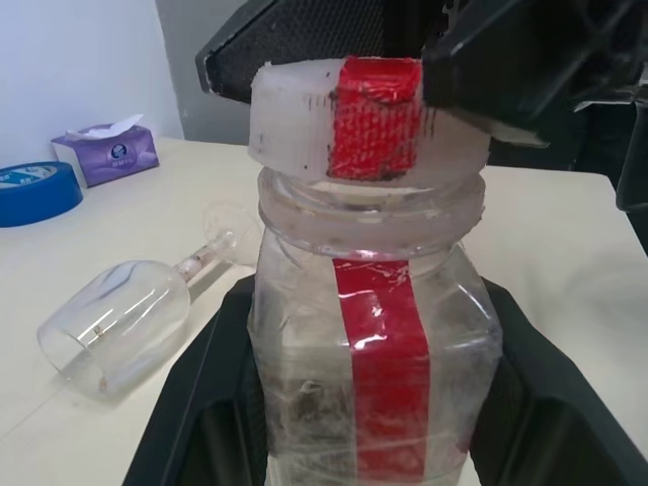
In camera coordinates, point column 293, row 438 has a depth of 6.6 cm.
The range from the camera to point column 59, row 212 is 50.6 cm.
Point column 129, row 312 sits deeper in the scene than point column 353, row 467, by 18.6 cm.
Seen from the camera, point column 428, row 431 lies at a depth of 6.3 cm.
Measured from the camera, the closer of point column 429, row 418 and point column 82, row 439 is point column 429, row 418.
